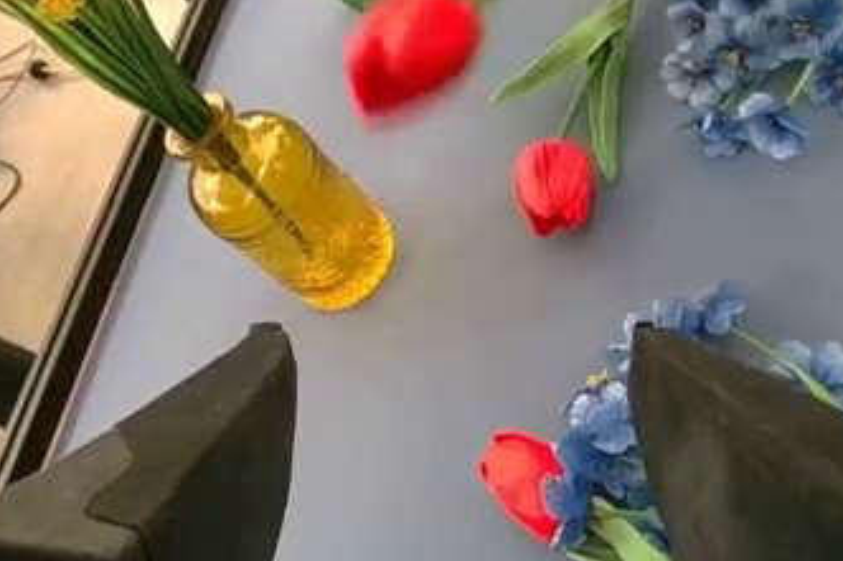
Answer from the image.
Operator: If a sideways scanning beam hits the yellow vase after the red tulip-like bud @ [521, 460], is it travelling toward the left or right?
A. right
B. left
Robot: B. left
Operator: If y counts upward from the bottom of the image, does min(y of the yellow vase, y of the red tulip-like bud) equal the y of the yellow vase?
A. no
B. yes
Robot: A. no
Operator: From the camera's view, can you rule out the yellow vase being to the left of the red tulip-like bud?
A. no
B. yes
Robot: A. no
